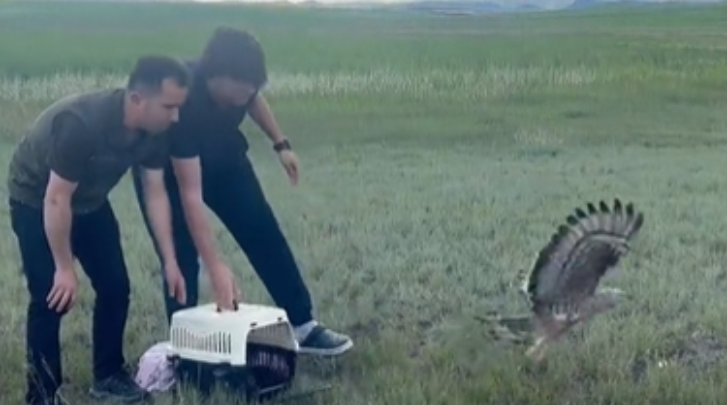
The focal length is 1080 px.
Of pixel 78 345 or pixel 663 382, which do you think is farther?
pixel 78 345

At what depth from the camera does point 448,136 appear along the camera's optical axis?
15885 millimetres

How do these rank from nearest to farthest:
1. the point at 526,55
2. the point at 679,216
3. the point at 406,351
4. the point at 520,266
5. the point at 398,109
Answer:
the point at 406,351
the point at 520,266
the point at 679,216
the point at 398,109
the point at 526,55

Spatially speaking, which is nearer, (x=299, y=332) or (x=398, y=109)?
(x=299, y=332)

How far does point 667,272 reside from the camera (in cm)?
646

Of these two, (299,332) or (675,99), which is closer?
(299,332)

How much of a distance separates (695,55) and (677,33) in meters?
31.9

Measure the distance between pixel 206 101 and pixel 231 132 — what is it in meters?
0.21

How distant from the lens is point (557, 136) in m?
15.7

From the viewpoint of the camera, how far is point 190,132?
4.67 meters

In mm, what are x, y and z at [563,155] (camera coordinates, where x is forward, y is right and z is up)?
(13597, 2542, 593)

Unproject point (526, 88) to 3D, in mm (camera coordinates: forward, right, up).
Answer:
(23320, 3547, 2490)

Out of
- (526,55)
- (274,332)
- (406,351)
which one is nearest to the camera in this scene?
(274,332)

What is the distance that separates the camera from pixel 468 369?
478 cm

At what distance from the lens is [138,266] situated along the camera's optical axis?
7185 millimetres

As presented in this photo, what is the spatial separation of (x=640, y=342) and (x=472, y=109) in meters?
14.6

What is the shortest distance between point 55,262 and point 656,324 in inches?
116

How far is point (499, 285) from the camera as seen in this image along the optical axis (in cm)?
638

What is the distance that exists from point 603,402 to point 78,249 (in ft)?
7.20

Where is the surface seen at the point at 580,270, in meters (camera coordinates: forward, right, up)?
(4.55, 0.93, -0.29)

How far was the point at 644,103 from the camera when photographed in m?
21.0

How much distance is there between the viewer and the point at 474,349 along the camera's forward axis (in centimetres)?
503

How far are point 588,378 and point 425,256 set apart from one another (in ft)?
8.77
